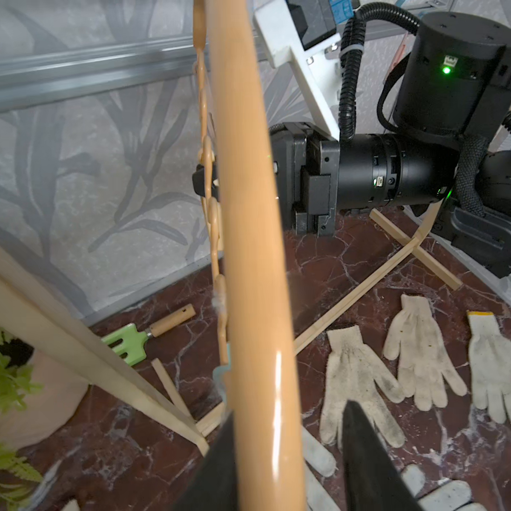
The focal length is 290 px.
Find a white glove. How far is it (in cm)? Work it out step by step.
Location: (357, 368)
Edge pixels: (325, 387), (399, 386)
Size in pixels = sqrt((399 - 325)^2 + (387 - 386)^2) = 74 px
Physical size ≈ 13.9 cm
Depth = focal length * physical size / size in pixels = 290 * 13.9 / 74 = 54.5 cm
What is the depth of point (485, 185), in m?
0.21
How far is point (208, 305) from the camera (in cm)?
57.4
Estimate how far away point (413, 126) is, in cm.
20.2
